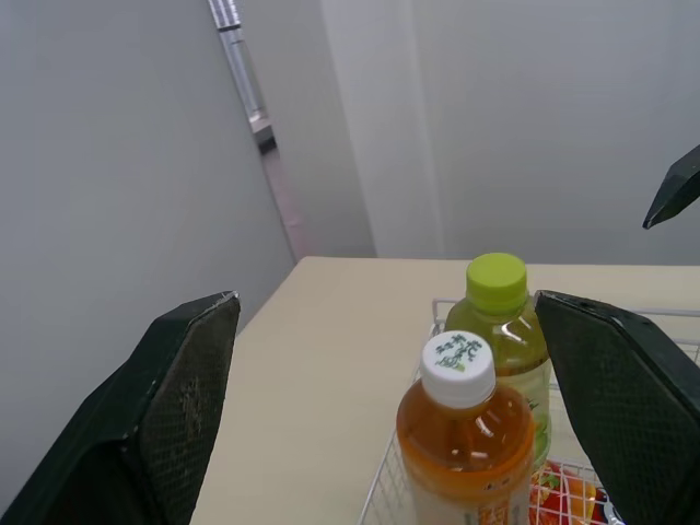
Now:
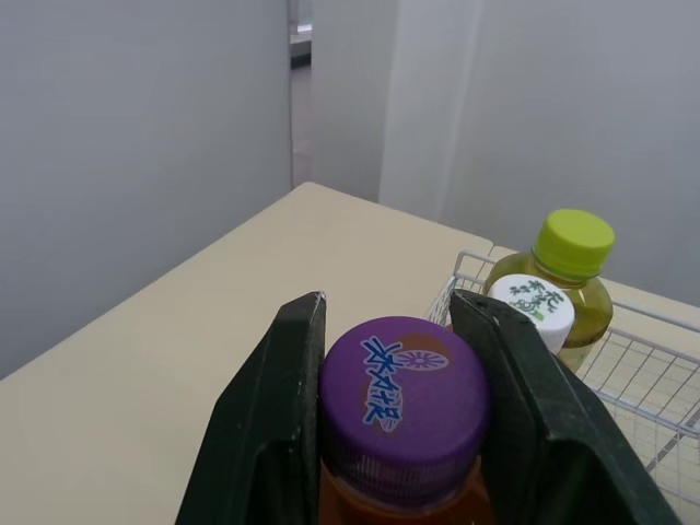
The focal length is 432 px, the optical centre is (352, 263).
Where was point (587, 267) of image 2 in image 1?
[513, 301]
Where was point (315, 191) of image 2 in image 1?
[314, 260]
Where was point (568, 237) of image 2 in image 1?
[488, 282]
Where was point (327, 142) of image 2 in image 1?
[314, 211]
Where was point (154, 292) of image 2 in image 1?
hidden
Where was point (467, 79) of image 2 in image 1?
[426, 114]
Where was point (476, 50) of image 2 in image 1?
[426, 88]
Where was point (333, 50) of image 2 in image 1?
[295, 131]
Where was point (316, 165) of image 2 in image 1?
[311, 234]
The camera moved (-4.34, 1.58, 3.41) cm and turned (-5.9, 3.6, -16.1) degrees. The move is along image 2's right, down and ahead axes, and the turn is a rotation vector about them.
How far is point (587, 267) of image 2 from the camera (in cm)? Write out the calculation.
In image 1: (513, 301)
Lens distortion: small
Corrected for the turn = (513, 301) rotated by (5.9, -3.6, 16.1) degrees = (472, 295)
Shift in x = 472 − 587 = -115 px
Pixels from centre = 472 − 352 = 120 px
Depth = (focal length × move right − pixels from centre × move ahead) ÷ shift = (432 × (-4.34) − 120 × 3.41) ÷ (-115) = (-1874.88 − 409.2) ÷ (-115) = -2284.08 ÷ (-115) = 19.9 cm
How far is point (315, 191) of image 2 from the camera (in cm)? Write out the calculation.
In image 1: (314, 260)
Lens distortion: small
Corrected for the turn = (314, 260) rotated by (5.9, -3.6, 16.1) degrees = (295, 201)
Shift in x = 295 − 315 = -20 px
Pixels from centre = 295 − 352 = -57 px
Depth = (focal length × move right − pixels from centre × move ahead) ÷ shift = (432 × (-4.34) − (-57) × 3.41) ÷ (-20) = (-1874.88 − (-194.37)) ÷ (-20) = -1680.51 ÷ (-20) = 84.0 cm
